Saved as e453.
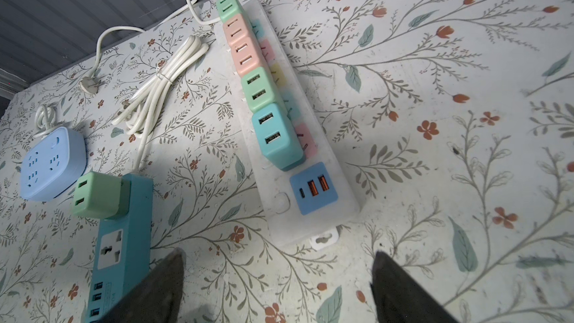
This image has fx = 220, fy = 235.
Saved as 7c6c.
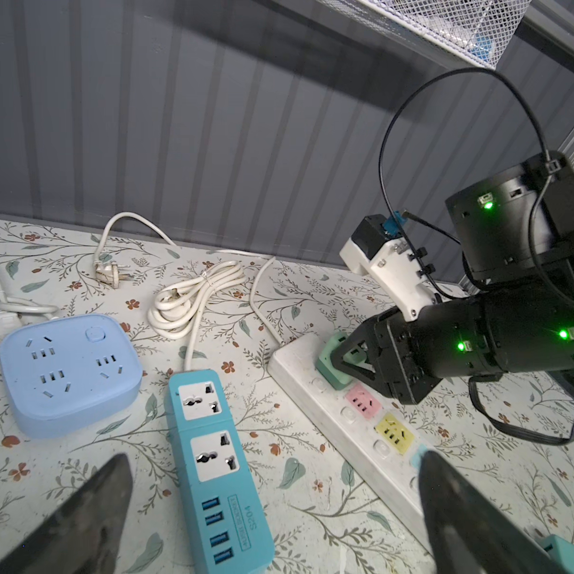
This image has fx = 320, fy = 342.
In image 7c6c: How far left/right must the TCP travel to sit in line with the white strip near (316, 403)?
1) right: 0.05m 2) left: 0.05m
1
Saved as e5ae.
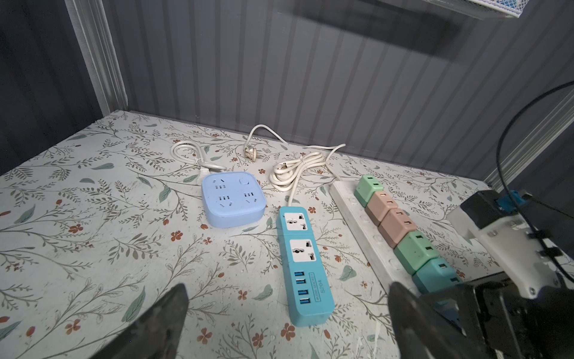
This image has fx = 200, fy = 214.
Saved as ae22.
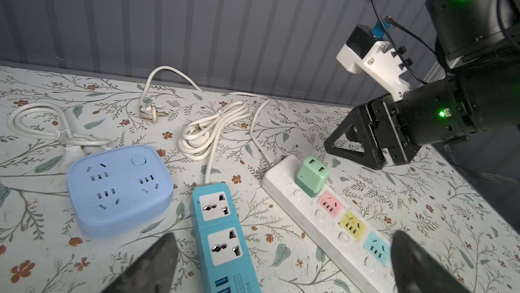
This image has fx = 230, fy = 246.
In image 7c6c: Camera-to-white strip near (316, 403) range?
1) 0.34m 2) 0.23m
1
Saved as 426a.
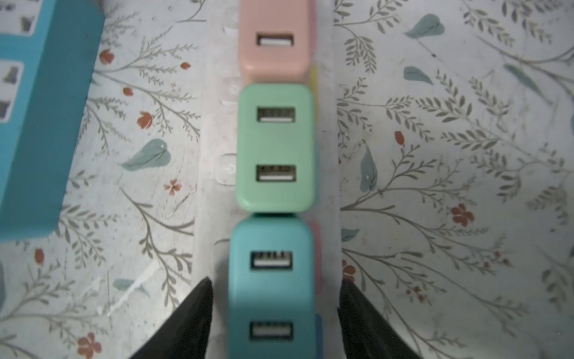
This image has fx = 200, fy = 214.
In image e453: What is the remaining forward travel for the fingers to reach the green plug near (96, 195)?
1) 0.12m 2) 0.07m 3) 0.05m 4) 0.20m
1
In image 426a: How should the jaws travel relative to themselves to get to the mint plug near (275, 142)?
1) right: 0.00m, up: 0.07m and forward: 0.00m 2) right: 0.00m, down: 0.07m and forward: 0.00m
1
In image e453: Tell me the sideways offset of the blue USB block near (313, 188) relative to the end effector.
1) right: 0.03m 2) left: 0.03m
1
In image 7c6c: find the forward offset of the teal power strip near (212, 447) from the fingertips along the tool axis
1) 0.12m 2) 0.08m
1
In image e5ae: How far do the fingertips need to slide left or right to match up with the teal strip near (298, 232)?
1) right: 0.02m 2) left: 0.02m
1
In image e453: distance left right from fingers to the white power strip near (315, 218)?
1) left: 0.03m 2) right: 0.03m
2
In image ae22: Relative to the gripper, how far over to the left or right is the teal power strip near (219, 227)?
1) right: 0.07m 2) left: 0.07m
2
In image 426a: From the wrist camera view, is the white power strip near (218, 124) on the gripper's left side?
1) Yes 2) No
1
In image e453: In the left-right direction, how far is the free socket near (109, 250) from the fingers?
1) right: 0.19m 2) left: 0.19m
2
